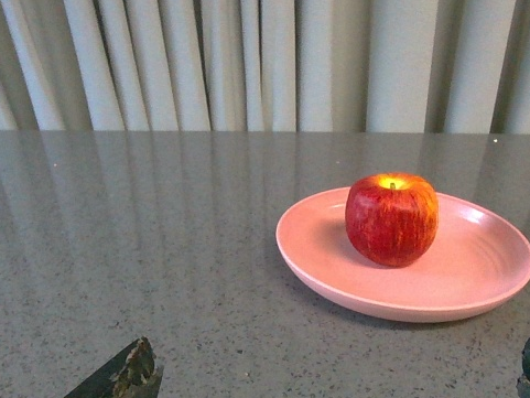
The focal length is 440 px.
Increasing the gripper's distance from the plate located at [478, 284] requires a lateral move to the left.
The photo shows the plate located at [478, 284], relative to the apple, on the right.
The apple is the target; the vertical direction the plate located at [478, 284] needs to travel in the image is up.
